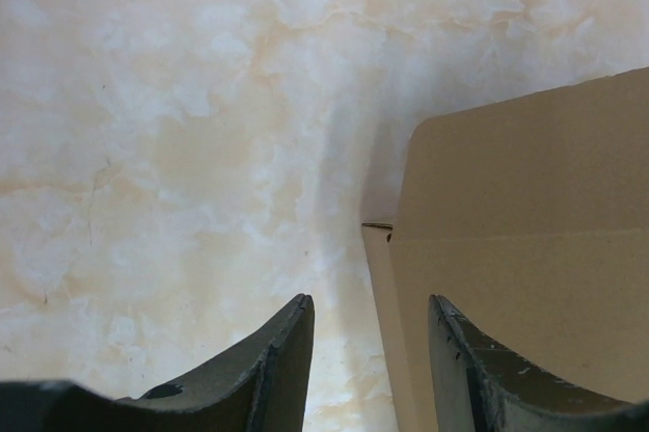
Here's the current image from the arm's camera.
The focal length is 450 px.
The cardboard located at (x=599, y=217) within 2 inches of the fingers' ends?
No.
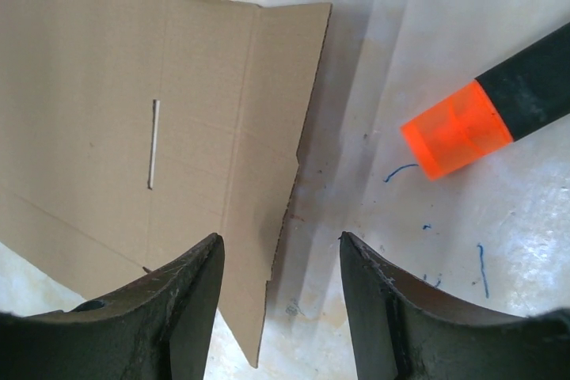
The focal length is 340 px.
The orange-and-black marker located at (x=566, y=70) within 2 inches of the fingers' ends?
No.
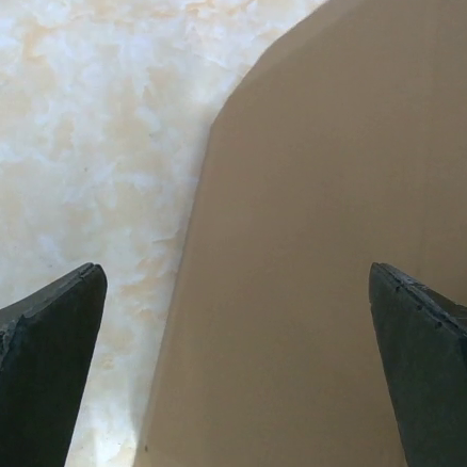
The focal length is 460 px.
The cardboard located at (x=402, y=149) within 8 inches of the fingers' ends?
Yes.
